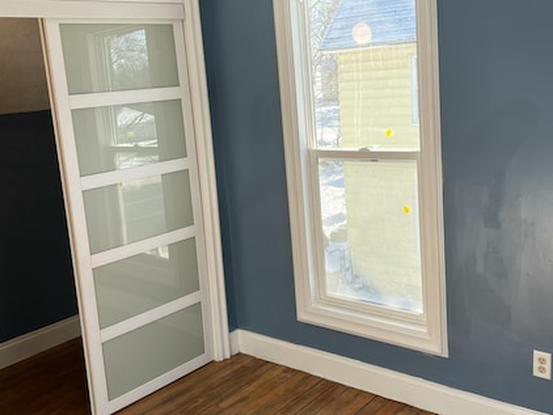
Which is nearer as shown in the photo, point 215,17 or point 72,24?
point 72,24

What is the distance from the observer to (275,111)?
3378mm

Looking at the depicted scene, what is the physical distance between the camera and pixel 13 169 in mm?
3950

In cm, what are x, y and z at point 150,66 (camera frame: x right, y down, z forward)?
(-67, -75, 331)

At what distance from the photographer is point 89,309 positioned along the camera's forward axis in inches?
124

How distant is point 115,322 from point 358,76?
1767mm

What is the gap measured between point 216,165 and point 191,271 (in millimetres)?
635

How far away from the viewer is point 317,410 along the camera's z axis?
127 inches

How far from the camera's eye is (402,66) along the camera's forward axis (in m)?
2.92

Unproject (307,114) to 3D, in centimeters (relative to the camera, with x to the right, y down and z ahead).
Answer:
(16, -49, 331)

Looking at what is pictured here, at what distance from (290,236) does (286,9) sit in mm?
1205

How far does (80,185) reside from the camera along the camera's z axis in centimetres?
306

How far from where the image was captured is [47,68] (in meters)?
2.92

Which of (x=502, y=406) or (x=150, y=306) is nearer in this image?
(x=502, y=406)

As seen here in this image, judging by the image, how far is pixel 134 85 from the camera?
3.25 metres

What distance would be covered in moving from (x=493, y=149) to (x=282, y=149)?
115 cm

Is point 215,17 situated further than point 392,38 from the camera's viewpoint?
Yes

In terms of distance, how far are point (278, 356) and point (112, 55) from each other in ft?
6.35

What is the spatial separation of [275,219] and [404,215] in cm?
78

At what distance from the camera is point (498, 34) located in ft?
8.37

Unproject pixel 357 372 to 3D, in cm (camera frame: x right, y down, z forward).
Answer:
(42, 87, 337)
